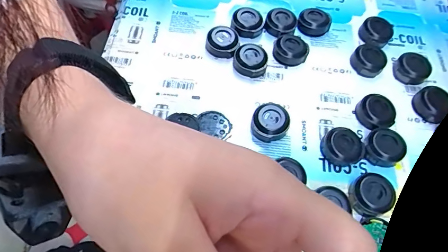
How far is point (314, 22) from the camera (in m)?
0.316
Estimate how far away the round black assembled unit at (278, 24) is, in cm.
32.0
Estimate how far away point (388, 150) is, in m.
0.256
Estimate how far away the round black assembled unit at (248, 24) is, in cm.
31.8
